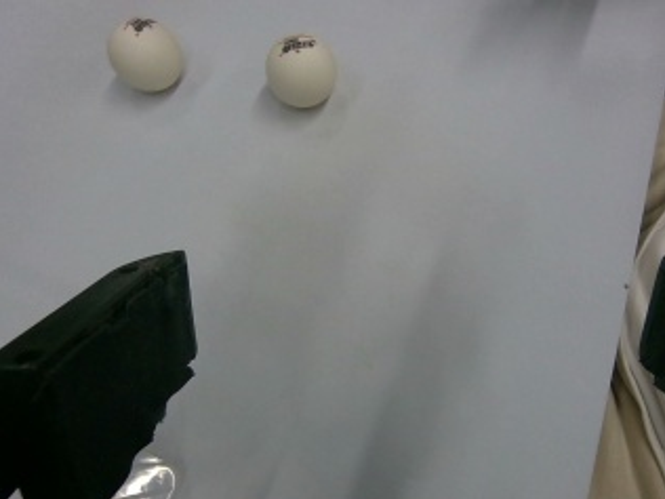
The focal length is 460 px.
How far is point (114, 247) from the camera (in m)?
0.244
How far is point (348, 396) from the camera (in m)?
0.215
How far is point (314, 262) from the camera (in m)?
0.240
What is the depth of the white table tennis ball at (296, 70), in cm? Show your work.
Real span ≈ 3.8 cm
Opposite edges: (266, 70), (335, 70)
Span in the image = 335 - 266 = 69 px
Depth = focal length × real span / span in the image = 460 × 3.8 / 69 = 25.3 cm
